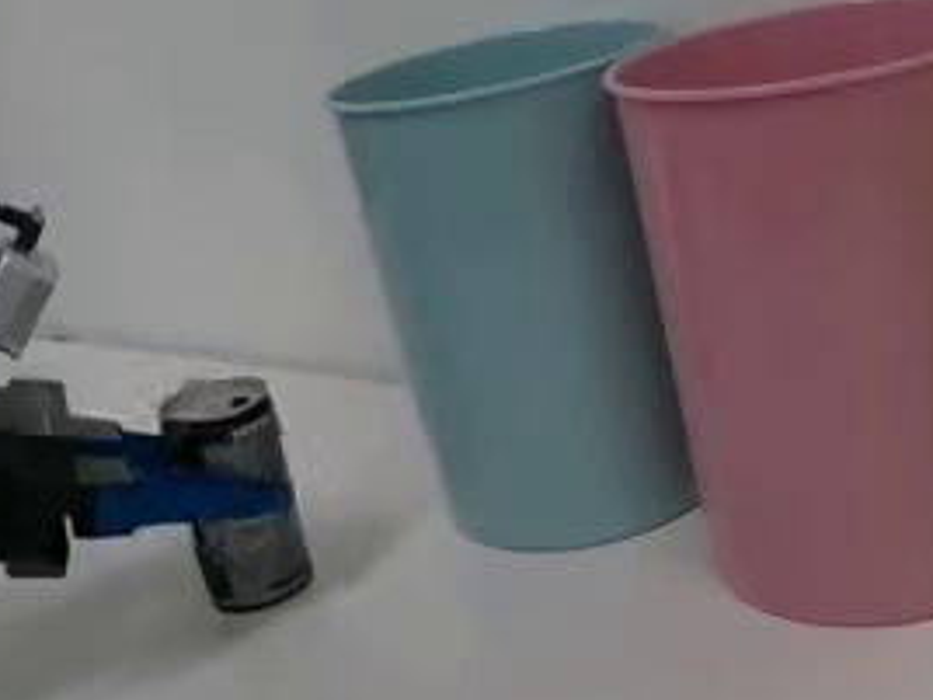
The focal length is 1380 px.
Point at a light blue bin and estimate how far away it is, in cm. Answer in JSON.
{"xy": [503, 231], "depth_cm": 55.2}
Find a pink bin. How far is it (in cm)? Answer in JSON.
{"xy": [840, 262], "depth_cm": 44.8}
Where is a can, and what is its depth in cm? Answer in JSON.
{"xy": [238, 423], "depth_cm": 58.3}
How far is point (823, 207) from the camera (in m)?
0.44
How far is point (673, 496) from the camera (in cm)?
63.2
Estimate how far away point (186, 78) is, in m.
0.85
